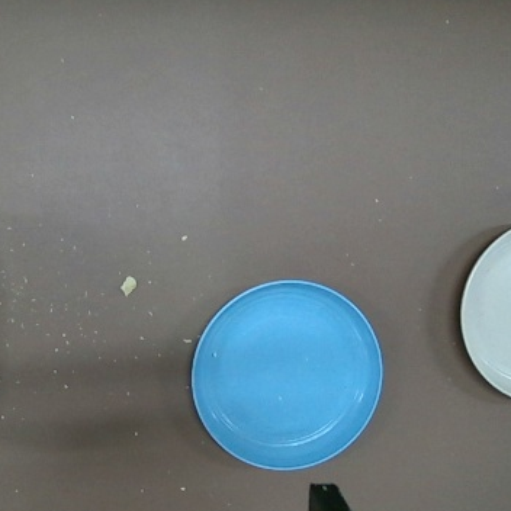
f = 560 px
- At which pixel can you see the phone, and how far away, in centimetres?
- not visible
- Locate the blue plate with one point.
- (286, 375)
